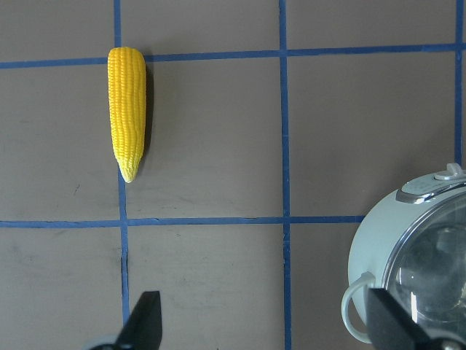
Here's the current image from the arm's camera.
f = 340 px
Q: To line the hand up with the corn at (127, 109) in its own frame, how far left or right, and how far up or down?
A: Left 15.6 cm / up 11.5 cm
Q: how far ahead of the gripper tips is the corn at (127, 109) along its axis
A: 30.4 cm
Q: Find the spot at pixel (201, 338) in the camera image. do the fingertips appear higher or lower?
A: Higher
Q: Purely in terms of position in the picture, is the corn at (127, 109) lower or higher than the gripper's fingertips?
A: Higher
